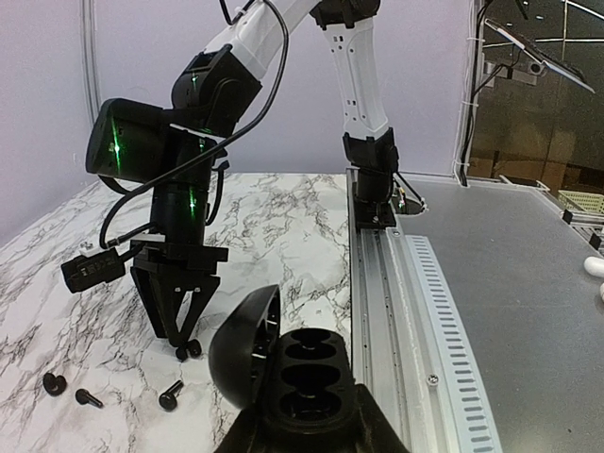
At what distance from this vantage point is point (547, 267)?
41.0cm

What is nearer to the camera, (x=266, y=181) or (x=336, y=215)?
(x=336, y=215)

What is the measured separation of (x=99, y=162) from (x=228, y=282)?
22.2cm

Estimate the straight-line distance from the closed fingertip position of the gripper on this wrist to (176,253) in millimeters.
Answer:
199

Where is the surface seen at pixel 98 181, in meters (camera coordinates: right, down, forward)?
(-0.597, -0.147, 0.769)

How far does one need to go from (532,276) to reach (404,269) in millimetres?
206

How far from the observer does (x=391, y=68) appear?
659mm

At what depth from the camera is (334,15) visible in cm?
35.6

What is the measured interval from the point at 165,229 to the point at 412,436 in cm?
27.8

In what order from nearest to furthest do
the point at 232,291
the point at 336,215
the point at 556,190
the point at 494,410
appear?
1. the point at 494,410
2. the point at 232,291
3. the point at 336,215
4. the point at 556,190

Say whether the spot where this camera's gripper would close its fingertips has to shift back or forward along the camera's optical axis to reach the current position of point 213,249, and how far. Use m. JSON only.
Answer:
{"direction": "forward", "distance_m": 0.183}

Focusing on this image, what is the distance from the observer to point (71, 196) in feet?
2.328

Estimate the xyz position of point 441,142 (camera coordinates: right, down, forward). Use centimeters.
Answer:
(33.3, -22.5, 72.8)

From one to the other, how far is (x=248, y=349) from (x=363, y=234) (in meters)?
0.449

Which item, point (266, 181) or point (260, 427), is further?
point (266, 181)

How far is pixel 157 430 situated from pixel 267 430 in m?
0.223

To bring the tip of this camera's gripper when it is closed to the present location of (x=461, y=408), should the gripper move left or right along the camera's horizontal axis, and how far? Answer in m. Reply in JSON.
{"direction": "right", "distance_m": 0.136}

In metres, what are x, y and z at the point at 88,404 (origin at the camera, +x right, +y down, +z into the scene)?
(-0.205, 0.160, 0.219)

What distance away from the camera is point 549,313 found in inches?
12.66

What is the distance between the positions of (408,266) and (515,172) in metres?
2.608

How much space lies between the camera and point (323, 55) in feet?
2.171

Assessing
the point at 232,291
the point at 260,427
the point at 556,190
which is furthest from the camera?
the point at 556,190

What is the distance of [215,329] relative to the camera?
1.047 feet

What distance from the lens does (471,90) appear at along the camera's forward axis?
0.639 meters

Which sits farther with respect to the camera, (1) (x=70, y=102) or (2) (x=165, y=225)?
(1) (x=70, y=102)

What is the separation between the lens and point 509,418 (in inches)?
8.37

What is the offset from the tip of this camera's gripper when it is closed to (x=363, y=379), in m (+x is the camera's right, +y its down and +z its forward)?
(0.050, 0.081, 0.176)
